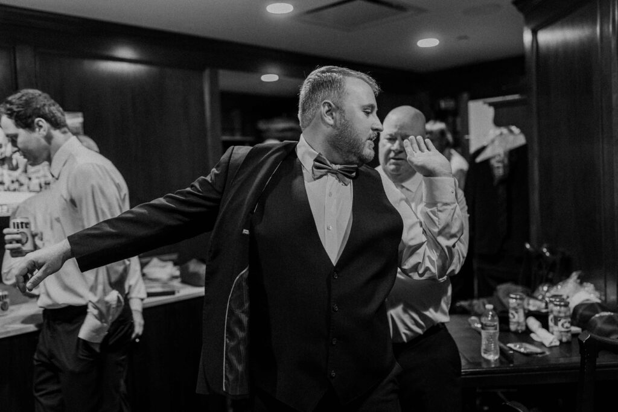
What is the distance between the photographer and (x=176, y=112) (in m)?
4.04

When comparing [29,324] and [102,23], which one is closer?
[29,324]

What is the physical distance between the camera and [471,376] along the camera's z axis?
2107mm

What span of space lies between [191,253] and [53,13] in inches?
68.8

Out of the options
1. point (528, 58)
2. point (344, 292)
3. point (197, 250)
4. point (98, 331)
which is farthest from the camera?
point (197, 250)

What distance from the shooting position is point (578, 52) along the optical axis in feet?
9.45

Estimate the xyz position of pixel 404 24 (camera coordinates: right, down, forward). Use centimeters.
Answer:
(64, -121, 388)

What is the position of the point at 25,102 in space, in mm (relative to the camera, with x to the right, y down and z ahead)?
(-1147, -417, 2348)

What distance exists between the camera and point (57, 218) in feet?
7.61

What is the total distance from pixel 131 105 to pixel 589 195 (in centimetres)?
277

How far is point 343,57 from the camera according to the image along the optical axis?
4.96 meters

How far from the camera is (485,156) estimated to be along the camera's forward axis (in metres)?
4.45

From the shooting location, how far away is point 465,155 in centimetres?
555

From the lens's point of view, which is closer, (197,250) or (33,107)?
(33,107)

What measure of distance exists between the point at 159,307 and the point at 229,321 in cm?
185

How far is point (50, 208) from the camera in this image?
2.32 metres

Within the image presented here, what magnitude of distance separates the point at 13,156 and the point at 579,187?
2910 millimetres

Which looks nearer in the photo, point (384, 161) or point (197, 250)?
point (384, 161)

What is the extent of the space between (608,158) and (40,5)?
9.78 feet

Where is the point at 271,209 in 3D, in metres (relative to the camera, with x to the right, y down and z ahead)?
(-0.10, 0.01, 1.50)

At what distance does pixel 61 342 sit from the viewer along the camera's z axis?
2.30 metres

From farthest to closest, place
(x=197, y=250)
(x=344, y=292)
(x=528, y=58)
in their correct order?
(x=197, y=250), (x=528, y=58), (x=344, y=292)

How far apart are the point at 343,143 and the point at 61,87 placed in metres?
2.50
